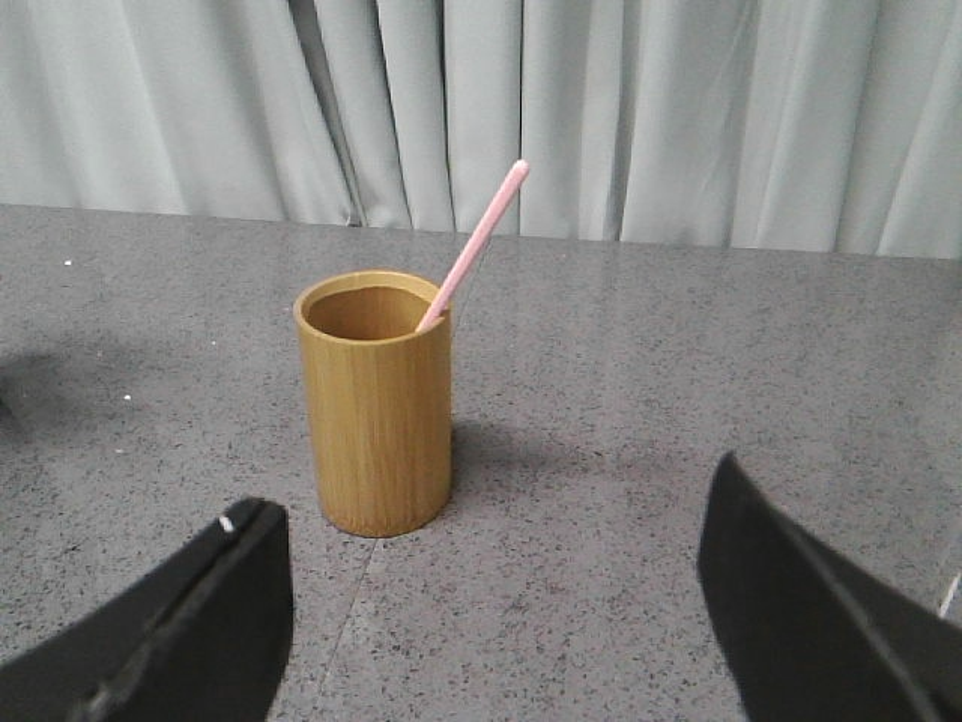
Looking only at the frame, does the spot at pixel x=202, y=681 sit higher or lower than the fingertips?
Lower.
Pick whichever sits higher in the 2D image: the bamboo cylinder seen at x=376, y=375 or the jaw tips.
The bamboo cylinder seen at x=376, y=375.
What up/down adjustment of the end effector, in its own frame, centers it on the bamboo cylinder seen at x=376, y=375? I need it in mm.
72 millimeters down.
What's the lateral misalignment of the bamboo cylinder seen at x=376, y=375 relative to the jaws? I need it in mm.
54 millimeters left.
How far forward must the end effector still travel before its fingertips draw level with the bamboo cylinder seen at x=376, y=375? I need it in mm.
238 millimeters.
